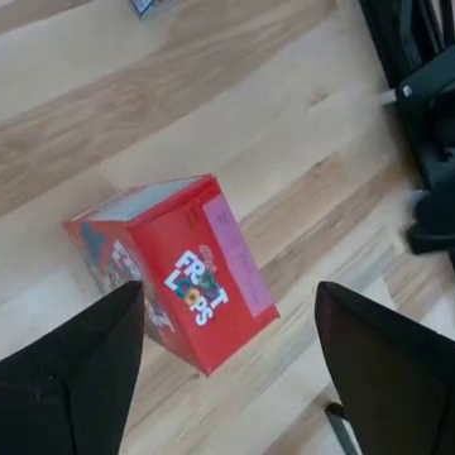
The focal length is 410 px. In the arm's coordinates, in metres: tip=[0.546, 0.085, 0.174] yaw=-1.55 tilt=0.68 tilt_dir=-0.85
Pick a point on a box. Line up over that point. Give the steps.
Box: at (159, 238)
Going straight down, the gripper lands at: (64, 274)
Offset right in the picture ≈ 0.004 m
Offset up in the picture ≈ 0.019 m
Picture right, in the arm's axes = (cos(yaw), sin(yaw)) = (cos(-1.55), sin(-1.55)) = (0.021, -1.000)
Picture up, in the arm's axes = (-sin(yaw), cos(yaw)) = (1.000, 0.021)
Move = offset right · picture right + offset up · picture up = 0.004 · (0.021, -1.000) + 0.019 · (1.000, 0.021) = (0.019, -0.004) m
New position = tip + move = (0.546, 0.085) + (0.019, -0.004) = (0.565, 0.081) m
Distance to move = √(0.019² + (-0.004)²) = 0.019 m
Already lined up (within 0.02 m)? 0.019 < 0.02, so yes
